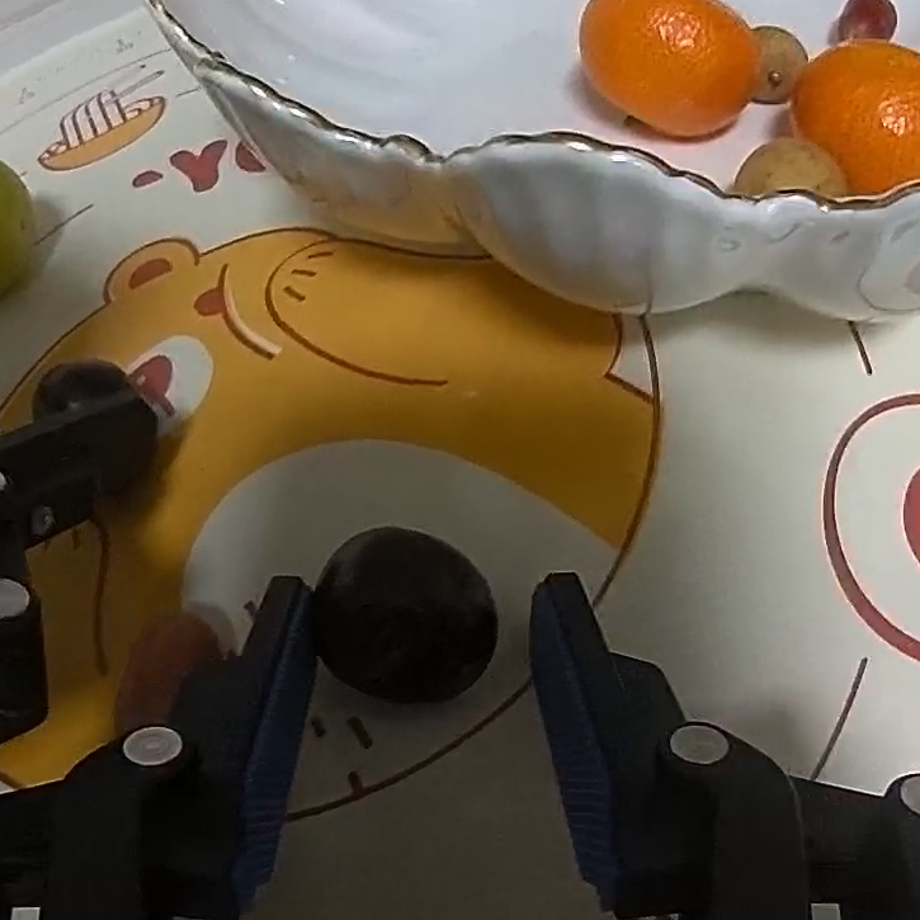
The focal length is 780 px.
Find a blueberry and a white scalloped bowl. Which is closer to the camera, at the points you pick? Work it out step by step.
Blueberry: at (406, 621), depth: about 11.3 cm
White scalloped bowl: at (385, 31), depth: about 24.1 cm
Depths: 11.3 < 24.1
Closer to the camera: blueberry
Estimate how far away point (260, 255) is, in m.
0.202
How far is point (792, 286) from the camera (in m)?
0.117
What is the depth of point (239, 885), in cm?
6.5
